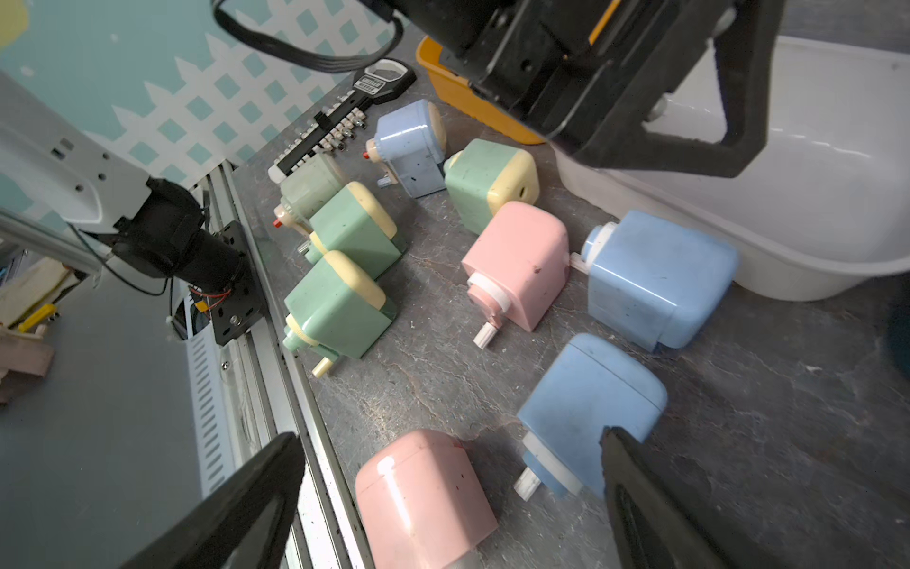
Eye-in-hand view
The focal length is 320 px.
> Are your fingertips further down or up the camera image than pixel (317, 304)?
Down.
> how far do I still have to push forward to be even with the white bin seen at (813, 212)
17.1 cm.
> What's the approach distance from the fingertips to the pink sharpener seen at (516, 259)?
13.8 cm.
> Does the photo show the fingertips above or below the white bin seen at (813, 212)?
Below.
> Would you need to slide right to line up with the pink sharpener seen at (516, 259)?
Yes.
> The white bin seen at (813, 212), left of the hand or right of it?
Right.
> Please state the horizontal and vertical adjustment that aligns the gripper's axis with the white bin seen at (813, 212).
Right: 27.1 cm / up: 2.1 cm.
